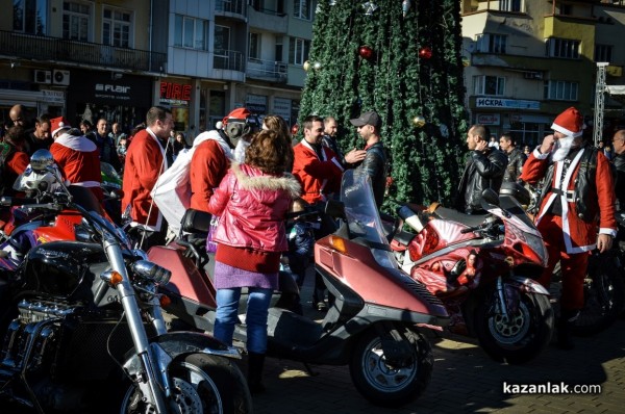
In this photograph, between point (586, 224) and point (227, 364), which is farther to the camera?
point (586, 224)

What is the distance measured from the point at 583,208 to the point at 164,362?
482 centimetres

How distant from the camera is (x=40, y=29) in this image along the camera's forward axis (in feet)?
110

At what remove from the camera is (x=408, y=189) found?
34.7ft

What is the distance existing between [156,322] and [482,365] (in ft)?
11.3

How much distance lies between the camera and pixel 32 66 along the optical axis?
107 feet

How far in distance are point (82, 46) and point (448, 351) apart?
30.5m

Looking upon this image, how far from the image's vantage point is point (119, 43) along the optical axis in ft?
122

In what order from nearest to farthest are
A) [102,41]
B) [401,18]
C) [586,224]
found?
[586,224], [401,18], [102,41]

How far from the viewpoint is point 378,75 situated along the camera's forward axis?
35.4ft

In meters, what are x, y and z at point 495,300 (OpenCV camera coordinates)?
(1.48, 0.76, 6.77)

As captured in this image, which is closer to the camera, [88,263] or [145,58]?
[88,263]

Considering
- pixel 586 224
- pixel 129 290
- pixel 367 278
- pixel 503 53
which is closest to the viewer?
pixel 129 290

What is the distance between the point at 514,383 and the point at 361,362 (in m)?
1.42

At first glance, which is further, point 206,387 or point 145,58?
point 145,58

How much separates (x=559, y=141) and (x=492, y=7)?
55194mm

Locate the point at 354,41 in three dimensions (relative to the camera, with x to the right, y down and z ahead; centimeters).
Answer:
(55, -216, 1084)

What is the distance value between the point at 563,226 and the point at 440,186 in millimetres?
3398

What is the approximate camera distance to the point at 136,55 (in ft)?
122

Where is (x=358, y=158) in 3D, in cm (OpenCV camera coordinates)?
(47, -49, 845)

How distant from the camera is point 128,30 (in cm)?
3750

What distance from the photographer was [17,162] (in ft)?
26.9

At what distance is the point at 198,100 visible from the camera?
1617 inches
